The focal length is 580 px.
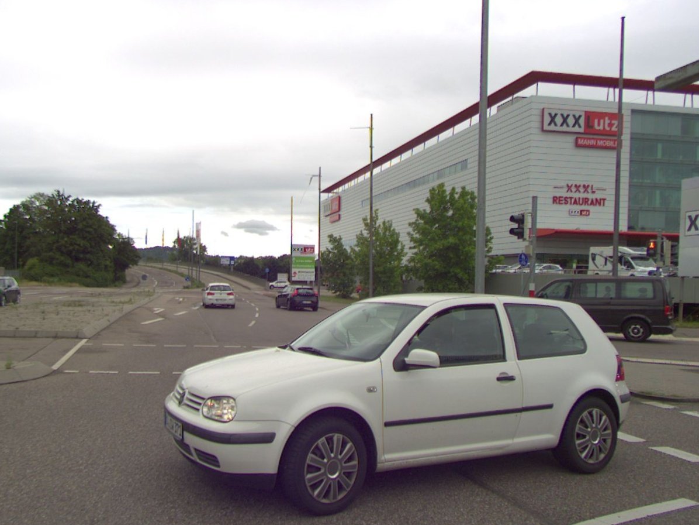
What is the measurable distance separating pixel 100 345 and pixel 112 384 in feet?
16.2

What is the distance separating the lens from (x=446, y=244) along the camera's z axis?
36.1 m

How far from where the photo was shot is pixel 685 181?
28701mm

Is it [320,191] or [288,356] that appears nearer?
[288,356]

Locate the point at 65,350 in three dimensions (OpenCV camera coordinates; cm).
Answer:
(-571, 170, 1095)

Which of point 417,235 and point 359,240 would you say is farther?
point 359,240

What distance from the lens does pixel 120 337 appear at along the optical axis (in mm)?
13980

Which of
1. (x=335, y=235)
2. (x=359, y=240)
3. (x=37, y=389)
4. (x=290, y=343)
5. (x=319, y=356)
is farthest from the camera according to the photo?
(x=335, y=235)

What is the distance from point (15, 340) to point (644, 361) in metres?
13.5

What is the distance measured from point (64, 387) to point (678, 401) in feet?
27.9

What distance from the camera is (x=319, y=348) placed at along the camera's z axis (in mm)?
4703

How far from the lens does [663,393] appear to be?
30.3ft

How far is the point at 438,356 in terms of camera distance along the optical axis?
4.88m

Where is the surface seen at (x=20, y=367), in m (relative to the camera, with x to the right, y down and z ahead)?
(-4.82, 1.47, 7.88)

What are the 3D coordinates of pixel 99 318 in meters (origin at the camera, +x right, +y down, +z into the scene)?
(-8.31, 1.76, 18.33)

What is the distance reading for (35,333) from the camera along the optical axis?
1330 cm

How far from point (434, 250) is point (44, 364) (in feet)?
104

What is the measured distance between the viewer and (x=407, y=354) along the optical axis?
4255mm

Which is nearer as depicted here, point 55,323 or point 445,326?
point 445,326

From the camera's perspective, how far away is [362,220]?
5108 centimetres

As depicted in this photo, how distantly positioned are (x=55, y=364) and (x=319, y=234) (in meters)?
42.9

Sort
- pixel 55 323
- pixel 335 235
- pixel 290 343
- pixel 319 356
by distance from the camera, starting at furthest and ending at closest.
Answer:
pixel 335 235 > pixel 55 323 > pixel 290 343 > pixel 319 356

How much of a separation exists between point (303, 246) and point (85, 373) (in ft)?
201
